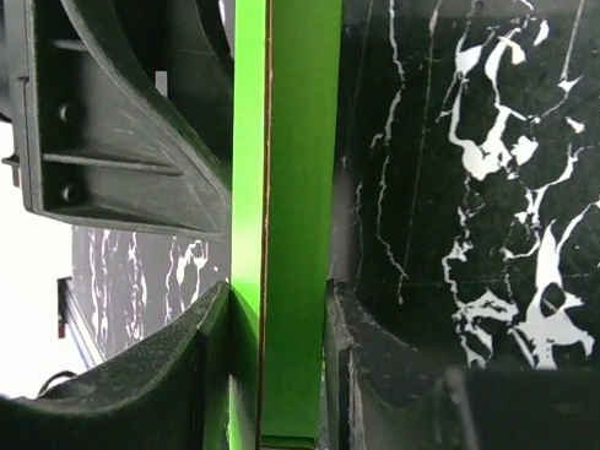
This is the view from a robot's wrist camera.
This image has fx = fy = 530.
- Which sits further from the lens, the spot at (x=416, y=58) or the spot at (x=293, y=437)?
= spot at (x=416, y=58)
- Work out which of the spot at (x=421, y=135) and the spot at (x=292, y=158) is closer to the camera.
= spot at (x=292, y=158)
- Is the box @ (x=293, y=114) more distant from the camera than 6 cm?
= yes
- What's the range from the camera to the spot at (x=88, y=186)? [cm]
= 20.2
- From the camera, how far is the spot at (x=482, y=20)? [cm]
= 15.4
